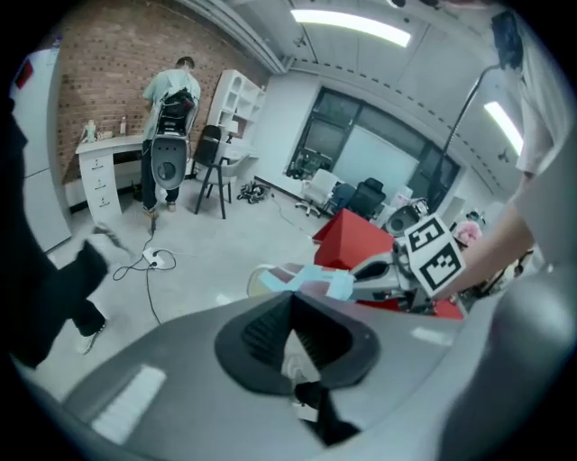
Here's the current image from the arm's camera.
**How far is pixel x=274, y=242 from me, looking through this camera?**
Looks like 1.571 meters.

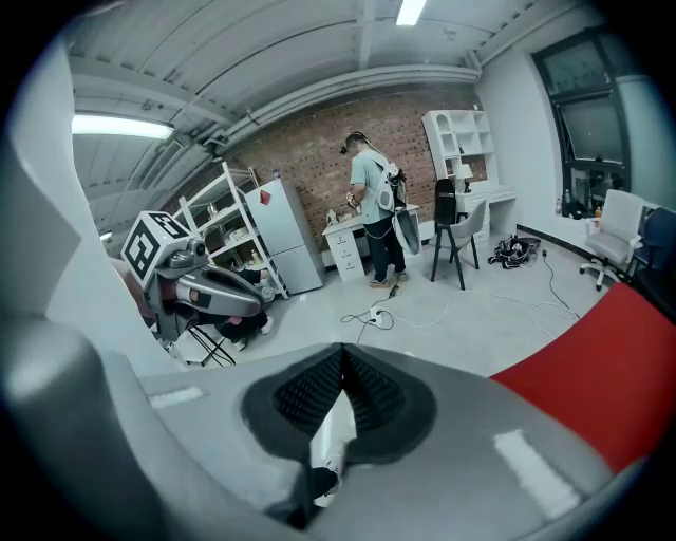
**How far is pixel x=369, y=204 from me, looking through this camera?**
Looks like 1.399 meters.

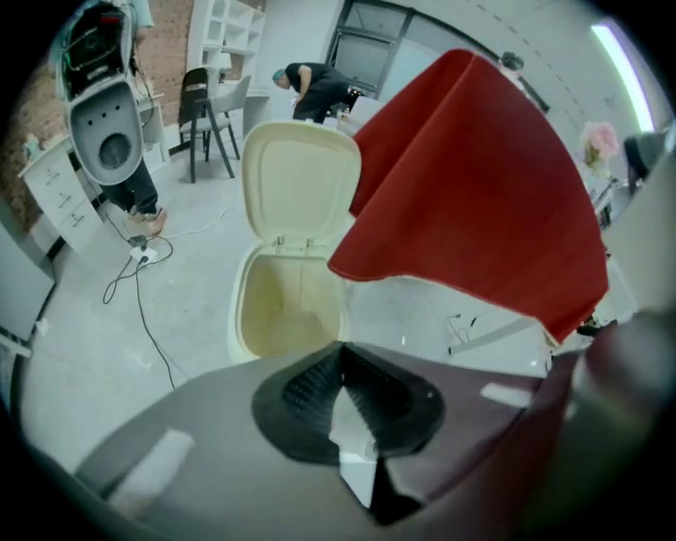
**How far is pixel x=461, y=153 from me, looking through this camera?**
Looks like 0.128 meters.

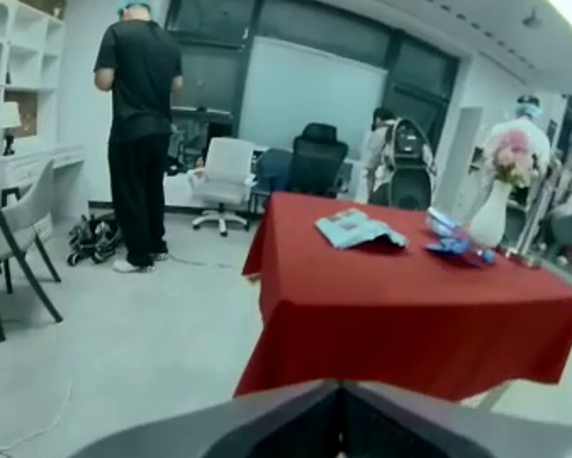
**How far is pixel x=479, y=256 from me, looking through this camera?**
Looks like 0.525 meters.

